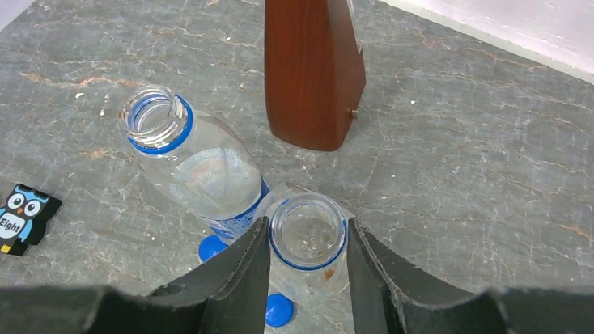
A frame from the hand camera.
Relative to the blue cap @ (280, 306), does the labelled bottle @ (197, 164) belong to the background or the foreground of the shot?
The foreground
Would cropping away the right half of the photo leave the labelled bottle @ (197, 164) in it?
Yes
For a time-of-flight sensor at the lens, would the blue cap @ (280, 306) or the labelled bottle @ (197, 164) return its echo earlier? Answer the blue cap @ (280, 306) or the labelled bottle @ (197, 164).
The labelled bottle
